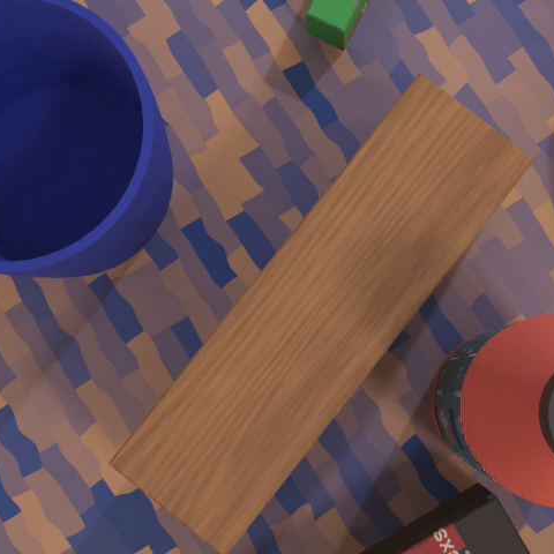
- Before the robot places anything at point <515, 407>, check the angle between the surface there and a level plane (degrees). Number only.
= 67
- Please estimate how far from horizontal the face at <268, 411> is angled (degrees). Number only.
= 0
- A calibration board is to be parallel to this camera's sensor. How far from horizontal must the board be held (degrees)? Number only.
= 7
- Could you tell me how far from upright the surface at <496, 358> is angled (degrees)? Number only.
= 23
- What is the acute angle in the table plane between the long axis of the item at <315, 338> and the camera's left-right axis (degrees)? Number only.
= 51
